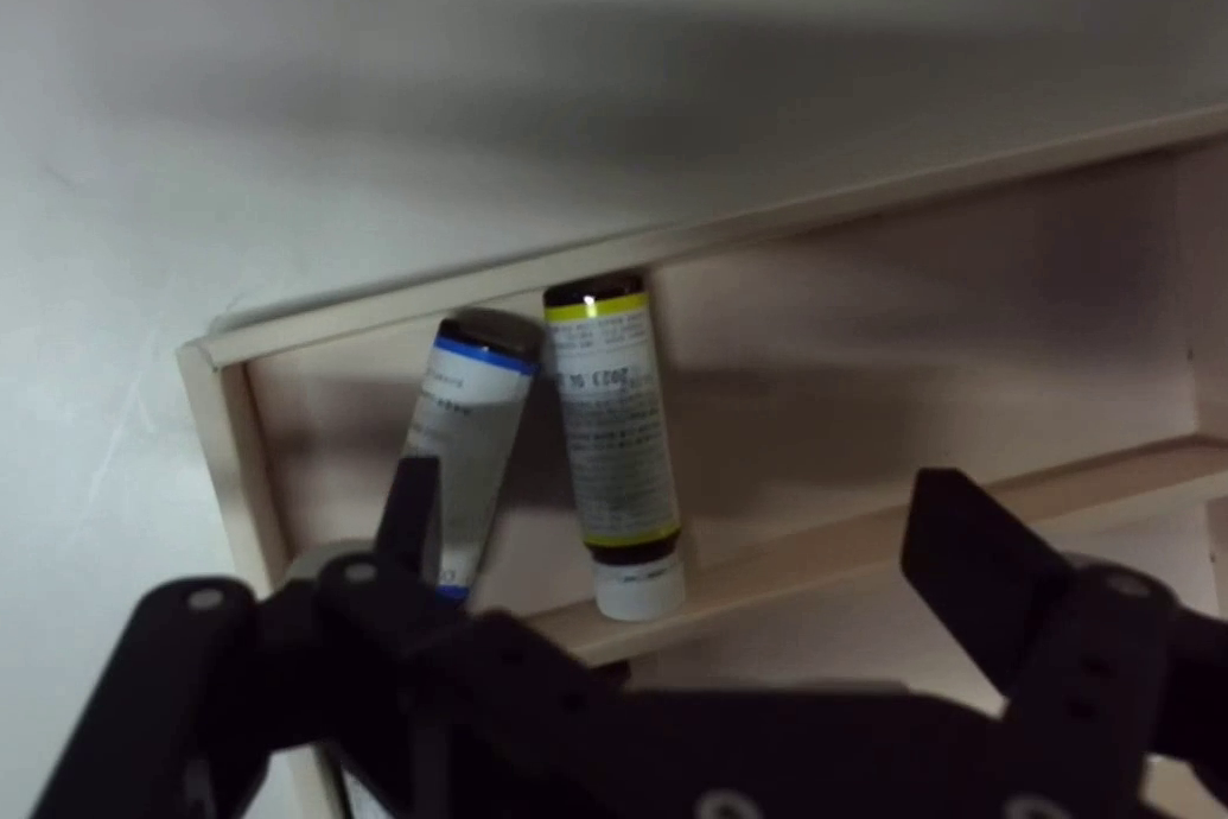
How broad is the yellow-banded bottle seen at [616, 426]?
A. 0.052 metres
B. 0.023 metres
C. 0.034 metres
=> B
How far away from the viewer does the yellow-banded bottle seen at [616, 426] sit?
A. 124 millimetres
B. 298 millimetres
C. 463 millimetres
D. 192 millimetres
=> D
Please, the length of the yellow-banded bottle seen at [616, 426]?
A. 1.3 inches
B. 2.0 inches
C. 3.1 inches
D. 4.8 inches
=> C
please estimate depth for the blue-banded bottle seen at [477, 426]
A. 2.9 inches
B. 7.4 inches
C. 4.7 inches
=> B
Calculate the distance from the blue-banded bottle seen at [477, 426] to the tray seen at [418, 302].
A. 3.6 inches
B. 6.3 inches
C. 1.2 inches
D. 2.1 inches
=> C
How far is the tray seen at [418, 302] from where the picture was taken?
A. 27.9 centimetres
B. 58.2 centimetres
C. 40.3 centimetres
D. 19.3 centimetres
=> D
